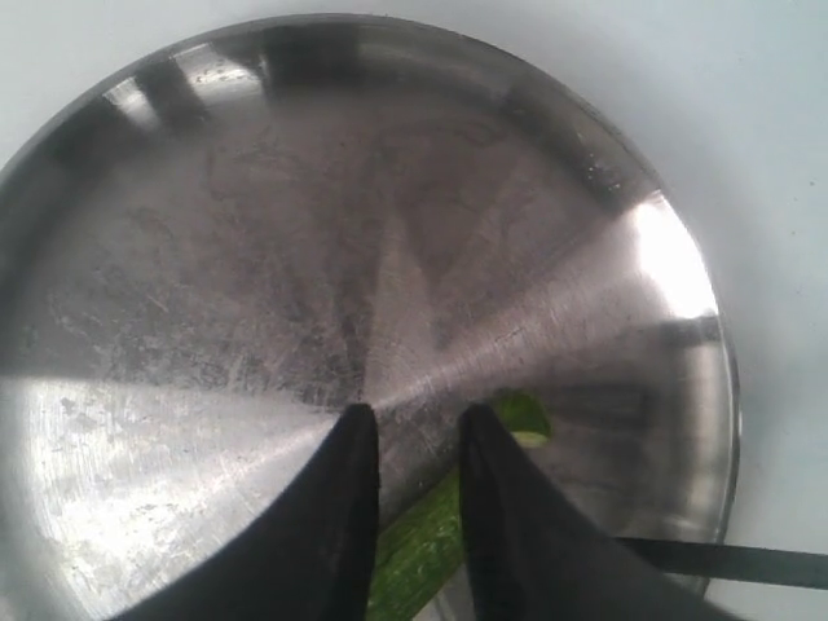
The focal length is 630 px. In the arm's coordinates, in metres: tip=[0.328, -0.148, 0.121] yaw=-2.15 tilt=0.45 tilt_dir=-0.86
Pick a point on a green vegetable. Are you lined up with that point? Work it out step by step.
Green vegetable: pixel (421, 546)
Spot straight below the gripper: (380, 395)
Offset right in the image ~ 0.010 m
Offset up in the image ~ -0.040 m
Image right, in the arm's axes = (cos(yaw), sin(yaw)) = (cos(-2.15), sin(-2.15)) = (-0.547, -0.837)
Image up, in the arm's axes = (-sin(yaw), cos(yaw)) = (0.837, -0.547)
Move = offset right * image right + offset up * image up = 0.010 * (-0.547, -0.837) + (-0.040) * (0.837, -0.547) = (-0.039, 0.014) m
New position = tip + move = (0.328, -0.148) + (-0.039, 0.014) = (0.289, -0.134) m
Length of the move = sqrt((-0.039)**2 + 0.014**2) = 0.041 m
Lined up (within 0.02 m)? 0.041 >= 0.02, so no
